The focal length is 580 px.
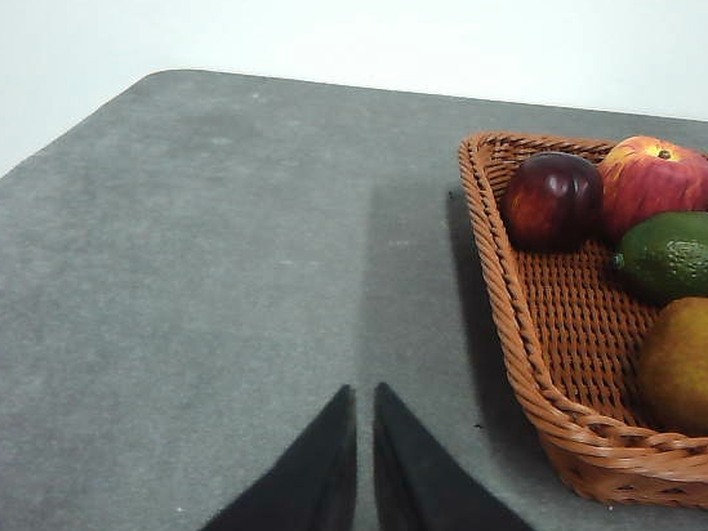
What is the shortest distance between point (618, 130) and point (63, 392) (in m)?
0.61

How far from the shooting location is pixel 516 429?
274 millimetres

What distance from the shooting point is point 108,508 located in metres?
0.23

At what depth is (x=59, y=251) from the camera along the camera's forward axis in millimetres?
374

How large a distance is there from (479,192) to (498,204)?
0.205ft

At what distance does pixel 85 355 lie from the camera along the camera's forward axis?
0.977 ft

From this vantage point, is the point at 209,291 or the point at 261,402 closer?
the point at 261,402

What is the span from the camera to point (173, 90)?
0.66 meters

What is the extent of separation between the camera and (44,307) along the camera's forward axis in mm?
327

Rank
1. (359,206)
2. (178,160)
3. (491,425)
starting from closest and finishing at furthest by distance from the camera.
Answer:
(491,425), (359,206), (178,160)

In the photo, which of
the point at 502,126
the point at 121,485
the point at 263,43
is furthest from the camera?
the point at 263,43

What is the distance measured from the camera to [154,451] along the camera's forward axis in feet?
0.83

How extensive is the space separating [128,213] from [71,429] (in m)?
0.20

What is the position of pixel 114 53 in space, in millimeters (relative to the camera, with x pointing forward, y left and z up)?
(698, 283, 251)

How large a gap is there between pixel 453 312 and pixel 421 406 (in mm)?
80

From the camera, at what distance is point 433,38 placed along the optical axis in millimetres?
676

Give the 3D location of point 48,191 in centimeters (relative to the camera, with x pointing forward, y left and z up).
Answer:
(43.9, 22.5, 5.5)

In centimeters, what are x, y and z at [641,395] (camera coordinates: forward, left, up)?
(26.8, -13.2, -5.9)

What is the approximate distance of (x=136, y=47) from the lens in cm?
69.4

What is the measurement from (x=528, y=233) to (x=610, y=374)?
0.362 feet

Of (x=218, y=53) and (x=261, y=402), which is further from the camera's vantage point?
(x=218, y=53)

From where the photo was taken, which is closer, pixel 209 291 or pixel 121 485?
pixel 121 485

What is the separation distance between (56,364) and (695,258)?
13.32 inches
